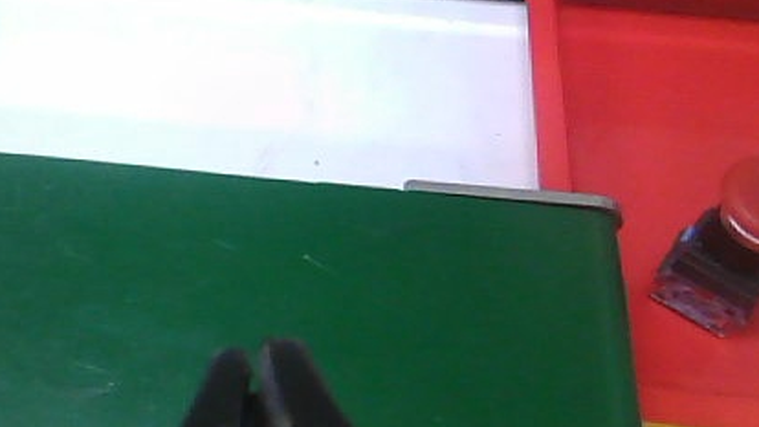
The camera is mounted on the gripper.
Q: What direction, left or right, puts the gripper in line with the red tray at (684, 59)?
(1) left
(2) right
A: (2) right
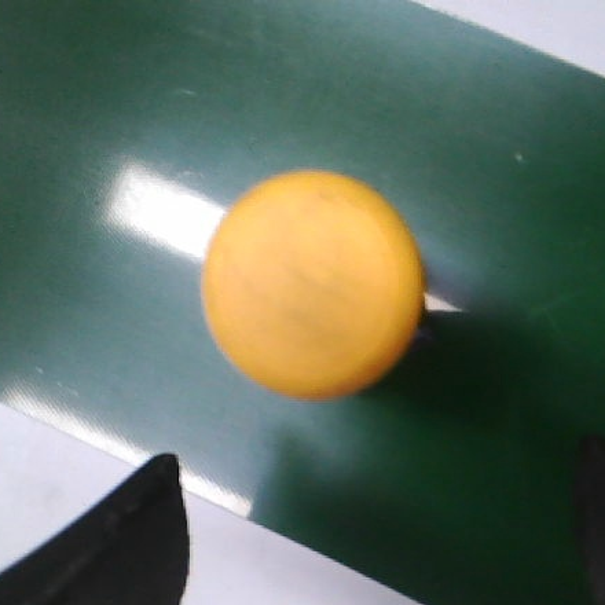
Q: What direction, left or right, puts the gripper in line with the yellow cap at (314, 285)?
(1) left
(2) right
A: (1) left
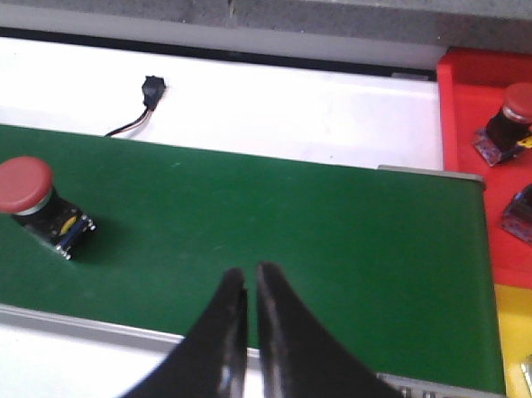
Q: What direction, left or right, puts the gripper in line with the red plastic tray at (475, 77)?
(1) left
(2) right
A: (2) right
